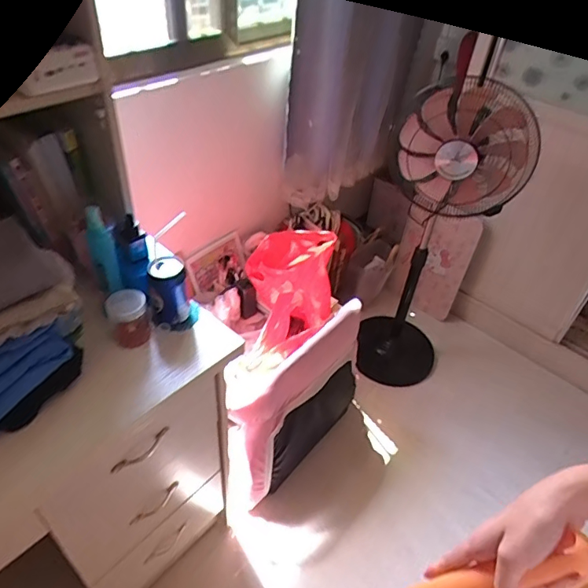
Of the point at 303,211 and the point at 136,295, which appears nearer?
the point at 136,295

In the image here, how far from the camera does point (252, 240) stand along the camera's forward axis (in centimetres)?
167.0

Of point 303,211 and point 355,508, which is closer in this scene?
point 355,508

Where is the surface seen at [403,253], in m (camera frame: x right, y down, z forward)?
(0.445, -0.164, 1.956)

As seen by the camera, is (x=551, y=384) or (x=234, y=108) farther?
(x=551, y=384)

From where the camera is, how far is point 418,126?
4.145ft

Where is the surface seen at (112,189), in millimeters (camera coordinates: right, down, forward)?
(-316, -182, 837)

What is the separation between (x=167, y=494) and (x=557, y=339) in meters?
1.470

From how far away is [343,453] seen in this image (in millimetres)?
1503

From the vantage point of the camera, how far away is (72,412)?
75.7cm

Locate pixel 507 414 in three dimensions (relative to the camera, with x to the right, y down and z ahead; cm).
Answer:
(75.2, 42.5, 169.7)

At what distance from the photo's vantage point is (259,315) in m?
1.632

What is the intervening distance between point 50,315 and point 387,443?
1202mm

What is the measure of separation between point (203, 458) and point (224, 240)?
2.335 feet

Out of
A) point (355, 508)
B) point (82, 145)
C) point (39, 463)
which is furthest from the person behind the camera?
point (355, 508)

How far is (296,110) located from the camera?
157.9 centimetres

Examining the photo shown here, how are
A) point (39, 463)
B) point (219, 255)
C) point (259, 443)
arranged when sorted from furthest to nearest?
point (219, 255)
point (259, 443)
point (39, 463)

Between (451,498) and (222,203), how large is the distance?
1229 millimetres

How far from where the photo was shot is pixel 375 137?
178.4cm

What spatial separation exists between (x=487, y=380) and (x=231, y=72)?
137.6 cm

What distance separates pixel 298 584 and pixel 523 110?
130.1 centimetres

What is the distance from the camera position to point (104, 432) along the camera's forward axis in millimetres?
789

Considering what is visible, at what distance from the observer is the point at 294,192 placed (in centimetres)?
175.3
